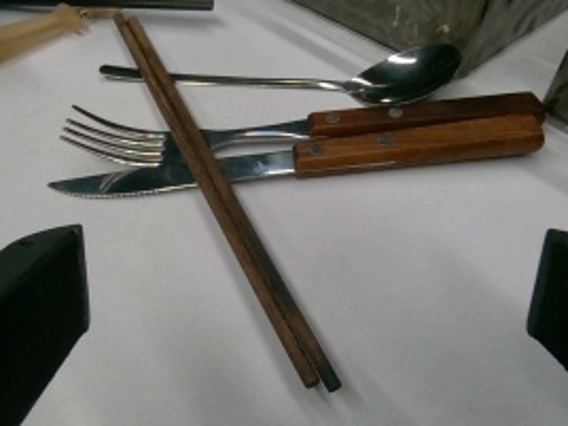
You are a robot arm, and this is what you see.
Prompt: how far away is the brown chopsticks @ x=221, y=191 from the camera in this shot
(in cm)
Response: Approximately 17.8 cm.

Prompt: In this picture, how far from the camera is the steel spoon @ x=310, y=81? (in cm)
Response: Somewhere near 22.6 cm.

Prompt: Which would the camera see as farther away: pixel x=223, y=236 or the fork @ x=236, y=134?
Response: The fork @ x=236, y=134 is the farther one.

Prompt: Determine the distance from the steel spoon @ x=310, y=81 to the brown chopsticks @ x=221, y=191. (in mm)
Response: Roughly 82 mm in a straight line.

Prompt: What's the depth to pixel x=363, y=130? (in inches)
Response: About 7.6 in.

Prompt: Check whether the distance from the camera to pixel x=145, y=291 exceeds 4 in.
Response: yes

